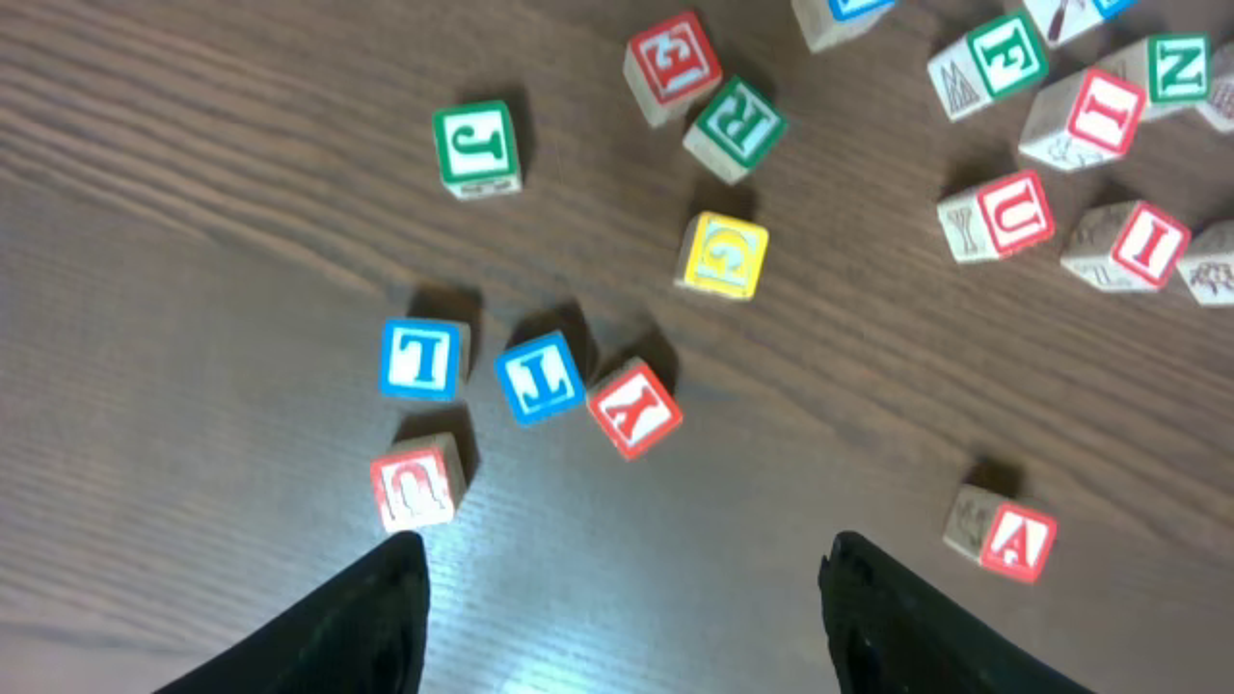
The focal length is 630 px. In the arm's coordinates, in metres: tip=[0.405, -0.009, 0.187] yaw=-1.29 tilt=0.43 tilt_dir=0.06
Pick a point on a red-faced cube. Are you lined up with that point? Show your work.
Red-faced cube: pixel (631, 405)
Where the gripper would land: (579, 412)
Error right in the image ≈ 0.022 m
Error up in the image ≈ 0.003 m
Image right, in the arm's axes = (cos(yaw), sin(yaw)) = (cos(-1.29), sin(-1.29)) = (0.277, -0.961)
Image up, in the arm's axes = (-sin(yaw), cos(yaw)) = (0.961, 0.277)
Move = error right × image right + error up × image up = 0.022 × (0.277, -0.961) + 0.003 × (0.961, 0.277) = (0.009, -0.020) m
New position = tip + move = (0.405, -0.009) + (0.009, -0.020) = (0.414, -0.029) m
Distance to move = √(0.009² + (-0.020)²) = 0.022 m
Lined up (within 0.02 m)? 0.022 ≥ 0.02, so no
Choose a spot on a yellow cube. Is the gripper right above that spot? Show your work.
Yellow cube: pixel (725, 241)
Where the gripper would land: (579, 412)
Error right in the image ≈ 0.060 m
Error up in the image ≈ 0.071 m
Image right, in the arm's axes = (cos(yaw), sin(yaw)) = (cos(-1.29), sin(-1.29)) = (0.277, -0.961)
Image up, in the arm's axes = (-sin(yaw), cos(yaw)) = (0.961, 0.277)
Move = error right × image right + error up × image up = 0.060 × (0.277, -0.961) + 0.071 × (0.961, 0.277) = (0.085, -0.038) m
New position = tip + move = (0.405, -0.009) + (0.085, -0.038) = (0.490, -0.047) m
Distance to move = √(0.085² + (-0.038)²) = 0.093 m
Lined up (within 0.02 m)? 0.093 ≥ 0.02, so no
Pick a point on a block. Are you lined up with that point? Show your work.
Block: pixel (675, 74)
Where the gripper would land: (579, 412)
Error right in the image ≈ 0.038 m
Error up in the image ≈ 0.138 m
Image right, in the arm's axes = (cos(yaw), sin(yaw)) = (cos(-1.29), sin(-1.29)) = (0.277, -0.961)
Image up, in the arm's axes = (-sin(yaw), cos(yaw)) = (0.961, 0.277)
Move = error right × image right + error up × image up = 0.038 × (0.277, -0.961) + 0.138 × (0.961, 0.277) = (0.143, 0.002) m
New position = tip + move = (0.405, -0.009) + (0.143, 0.002) = (0.548, -0.007) m
Distance to move = √(0.143² + 0.002²) = 0.143 m
Lined up (within 0.02 m)? 0.143 ≥ 0.02, so no
